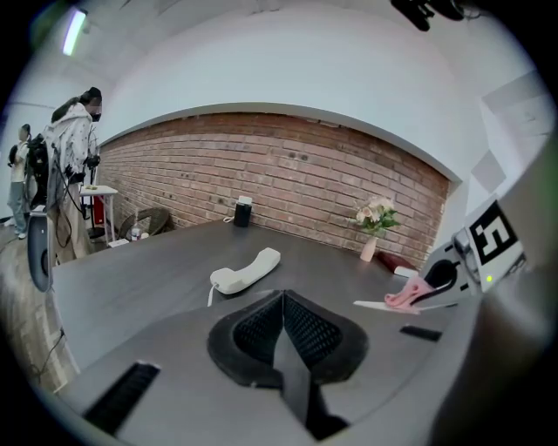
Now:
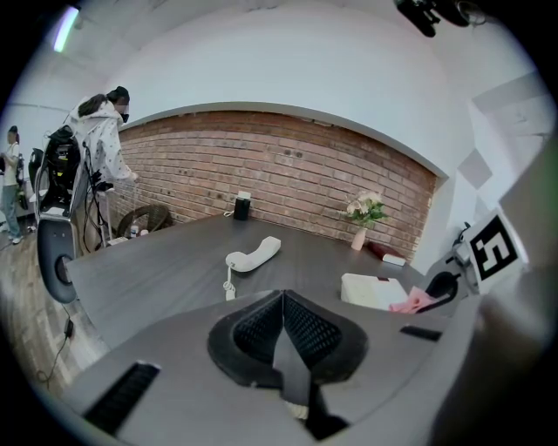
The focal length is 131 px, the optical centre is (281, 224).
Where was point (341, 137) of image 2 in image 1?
[349, 138]
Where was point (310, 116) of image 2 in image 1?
[316, 116]
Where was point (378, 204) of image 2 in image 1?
[391, 211]
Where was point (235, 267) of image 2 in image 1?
[220, 288]
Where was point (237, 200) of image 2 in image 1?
[237, 206]
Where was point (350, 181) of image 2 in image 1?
[358, 186]
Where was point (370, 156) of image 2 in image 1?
[380, 159]
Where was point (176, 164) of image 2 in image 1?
[178, 167]
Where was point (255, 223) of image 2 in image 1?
[255, 230]
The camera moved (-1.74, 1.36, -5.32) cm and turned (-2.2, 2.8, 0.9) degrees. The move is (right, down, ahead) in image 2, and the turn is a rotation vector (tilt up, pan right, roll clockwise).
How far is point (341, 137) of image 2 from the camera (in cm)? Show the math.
In image 1: (349, 138)
Lens distortion: too large to triangulate
Depth by eye ≈ 67.4 cm
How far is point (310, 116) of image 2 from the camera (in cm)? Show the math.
In image 1: (316, 116)
Lens distortion: too large to triangulate
Depth by eye ≈ 60.9 cm
